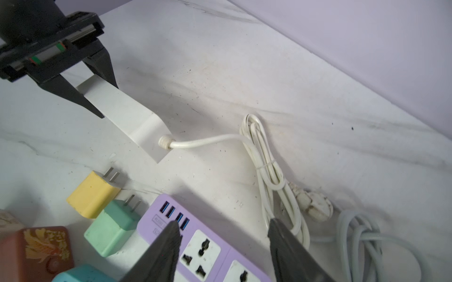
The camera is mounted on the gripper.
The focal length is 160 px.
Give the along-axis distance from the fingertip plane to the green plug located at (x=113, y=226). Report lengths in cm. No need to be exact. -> Approx. 6 cm.
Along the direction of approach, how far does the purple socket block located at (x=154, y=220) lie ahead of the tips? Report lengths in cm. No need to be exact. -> 7 cm more.
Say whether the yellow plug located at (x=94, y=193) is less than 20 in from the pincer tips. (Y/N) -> Y
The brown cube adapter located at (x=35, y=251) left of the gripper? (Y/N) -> Y
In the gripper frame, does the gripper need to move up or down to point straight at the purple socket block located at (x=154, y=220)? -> You'd move down.
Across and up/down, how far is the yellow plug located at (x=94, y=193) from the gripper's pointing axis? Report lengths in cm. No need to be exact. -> You'd move 17 cm to the left and 6 cm down.
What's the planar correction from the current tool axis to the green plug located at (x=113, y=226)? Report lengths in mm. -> The in-plane displacement from the gripper axis to the green plug located at (x=113, y=226) amounts to 132 mm to the left and 83 mm down.
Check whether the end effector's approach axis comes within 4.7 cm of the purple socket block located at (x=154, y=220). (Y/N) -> N
